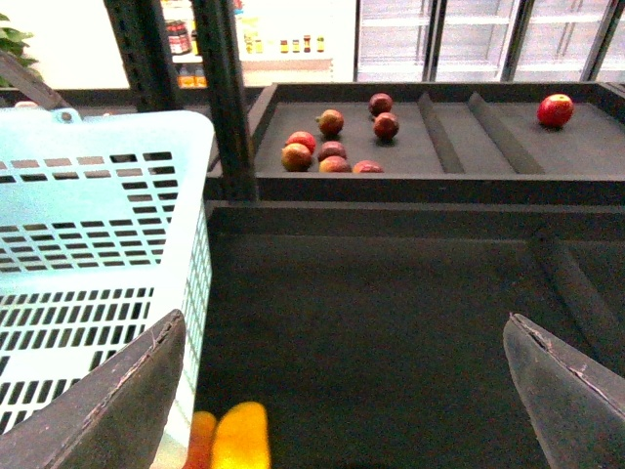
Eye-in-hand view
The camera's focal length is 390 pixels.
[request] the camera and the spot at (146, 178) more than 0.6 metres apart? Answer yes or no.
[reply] No.
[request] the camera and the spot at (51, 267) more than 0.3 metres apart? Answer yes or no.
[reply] Yes.
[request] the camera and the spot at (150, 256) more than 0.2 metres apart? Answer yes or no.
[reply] Yes.
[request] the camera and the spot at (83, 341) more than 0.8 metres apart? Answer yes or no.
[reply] No.
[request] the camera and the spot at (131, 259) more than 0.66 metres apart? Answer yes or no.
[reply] No.
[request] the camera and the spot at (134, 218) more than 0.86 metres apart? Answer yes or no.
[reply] No.
